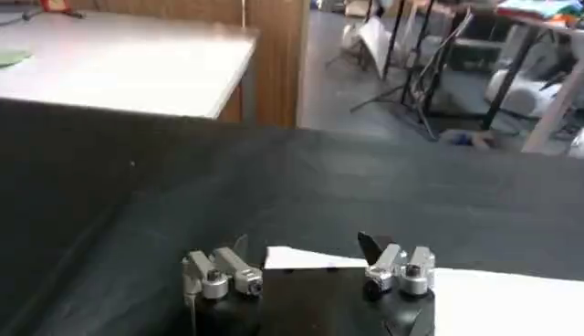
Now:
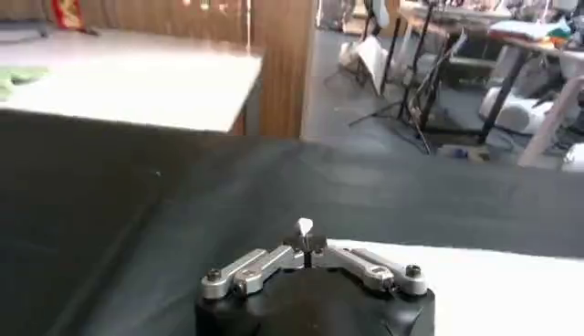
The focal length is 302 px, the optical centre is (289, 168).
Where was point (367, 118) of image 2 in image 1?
[369, 103]
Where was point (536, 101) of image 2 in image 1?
[544, 84]
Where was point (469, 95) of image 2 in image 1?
[474, 78]
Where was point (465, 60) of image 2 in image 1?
[472, 41]
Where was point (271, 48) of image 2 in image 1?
[266, 30]
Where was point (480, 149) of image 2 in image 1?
[485, 134]
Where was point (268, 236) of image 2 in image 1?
[247, 230]
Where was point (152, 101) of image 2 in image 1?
[136, 86]
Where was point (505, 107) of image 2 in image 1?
[512, 90]
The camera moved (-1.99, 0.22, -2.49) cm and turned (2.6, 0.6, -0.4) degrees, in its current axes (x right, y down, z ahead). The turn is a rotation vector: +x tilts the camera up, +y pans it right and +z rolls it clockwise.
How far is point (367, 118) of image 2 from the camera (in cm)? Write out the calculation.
Match in image 1: (369, 103)
Lens distortion: small
With the camera's turn undone = (369, 103) rotated by (-2.6, -0.6, 0.4) degrees = (365, 118)
Disparity in x = 365 − 367 = -2 px, too small to triangulate
Estimated depth ≈ 259.2 cm
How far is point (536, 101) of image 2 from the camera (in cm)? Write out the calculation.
Match in image 1: (544, 84)
Lens distortion: small
With the camera's turn undone = (544, 84) rotated by (-2.6, -0.6, 0.4) degrees = (536, 101)
Disparity in x = 536 − 536 = 0 px, too small to triangulate
Estimated depth ≈ 240.3 cm
